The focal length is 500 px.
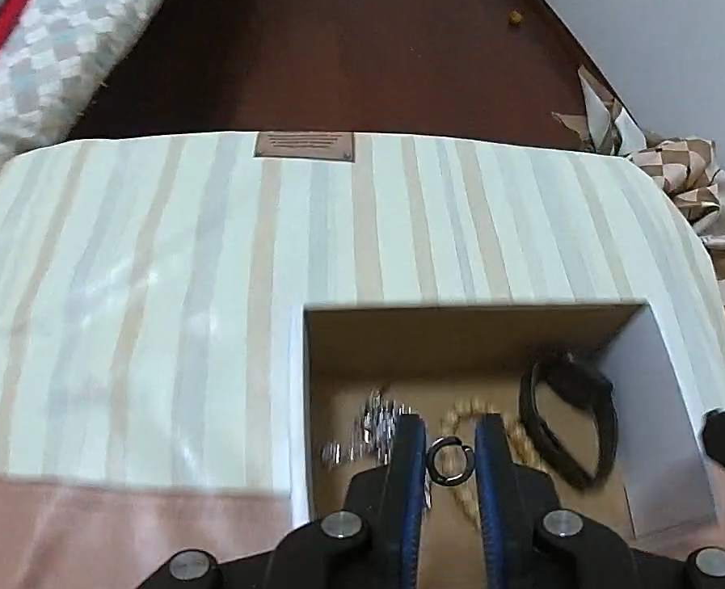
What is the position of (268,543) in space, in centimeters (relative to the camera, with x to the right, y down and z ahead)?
(-4.9, 11.7, 21.4)

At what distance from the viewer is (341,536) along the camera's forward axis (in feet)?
0.233

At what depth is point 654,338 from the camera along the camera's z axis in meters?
0.216

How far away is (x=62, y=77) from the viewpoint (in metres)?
0.414

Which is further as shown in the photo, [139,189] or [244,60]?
[244,60]

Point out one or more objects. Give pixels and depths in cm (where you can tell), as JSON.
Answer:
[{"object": "small dark ring", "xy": [448, 461]}, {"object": "open white box", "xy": [657, 405], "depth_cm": 21.0}, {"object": "silver chain", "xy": [370, 433]}, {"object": "gold bead bracelet", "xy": [467, 409]}, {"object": "black band", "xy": [564, 405]}]

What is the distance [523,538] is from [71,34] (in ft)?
2.025

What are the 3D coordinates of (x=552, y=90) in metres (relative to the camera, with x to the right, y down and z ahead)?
(0.522, -0.586, 1.253)

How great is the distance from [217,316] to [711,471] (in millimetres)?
269

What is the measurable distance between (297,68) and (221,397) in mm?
1129

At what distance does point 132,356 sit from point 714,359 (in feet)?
1.245

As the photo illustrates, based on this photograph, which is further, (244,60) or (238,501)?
(244,60)

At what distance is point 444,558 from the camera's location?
0.706 feet

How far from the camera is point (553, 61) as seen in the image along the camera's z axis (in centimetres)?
135.5

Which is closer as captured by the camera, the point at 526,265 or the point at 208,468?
the point at 208,468

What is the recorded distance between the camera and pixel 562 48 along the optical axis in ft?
4.498

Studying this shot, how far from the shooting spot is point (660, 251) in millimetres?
332

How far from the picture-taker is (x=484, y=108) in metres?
1.164
